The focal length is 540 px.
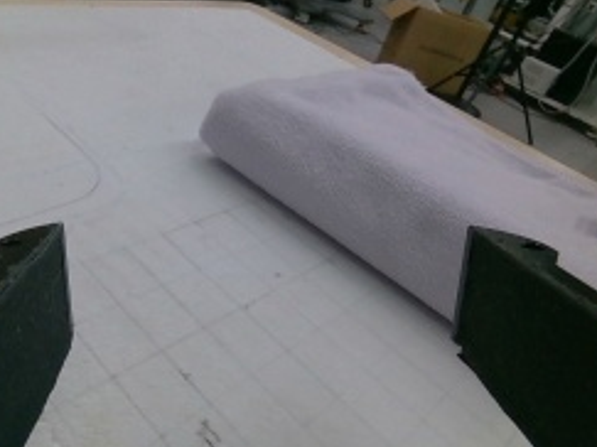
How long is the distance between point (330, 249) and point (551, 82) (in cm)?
321.2

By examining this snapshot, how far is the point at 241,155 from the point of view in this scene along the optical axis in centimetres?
26.1

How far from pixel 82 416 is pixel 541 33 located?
3.613 meters

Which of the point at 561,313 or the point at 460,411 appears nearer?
the point at 561,313

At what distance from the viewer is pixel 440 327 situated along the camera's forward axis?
236 mm

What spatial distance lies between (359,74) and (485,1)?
394.5 centimetres

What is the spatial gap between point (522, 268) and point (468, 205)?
147 mm

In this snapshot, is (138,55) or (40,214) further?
(138,55)

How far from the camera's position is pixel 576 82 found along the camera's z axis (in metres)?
3.150

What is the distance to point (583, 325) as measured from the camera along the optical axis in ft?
0.247

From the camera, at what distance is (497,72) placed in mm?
2891

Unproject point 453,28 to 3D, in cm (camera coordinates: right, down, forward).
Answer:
(71.8, -92.7, 268.9)

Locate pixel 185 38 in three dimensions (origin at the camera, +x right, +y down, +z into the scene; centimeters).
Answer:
(-9.3, -15.2, 42.8)

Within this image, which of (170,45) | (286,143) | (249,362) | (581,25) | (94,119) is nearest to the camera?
(249,362)

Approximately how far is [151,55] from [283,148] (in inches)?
7.15

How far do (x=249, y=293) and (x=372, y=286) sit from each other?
6.1 cm

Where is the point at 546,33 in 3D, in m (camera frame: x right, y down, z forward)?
(1.320, -1.031, 3.144)

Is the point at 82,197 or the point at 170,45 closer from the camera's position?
the point at 82,197

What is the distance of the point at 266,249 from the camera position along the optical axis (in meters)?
0.237

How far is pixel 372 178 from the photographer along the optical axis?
23.9 centimetres

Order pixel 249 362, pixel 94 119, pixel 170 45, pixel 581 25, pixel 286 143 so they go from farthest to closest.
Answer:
pixel 581 25, pixel 170 45, pixel 94 119, pixel 286 143, pixel 249 362

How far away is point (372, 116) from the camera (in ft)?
1.012

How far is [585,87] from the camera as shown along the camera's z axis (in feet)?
10.351
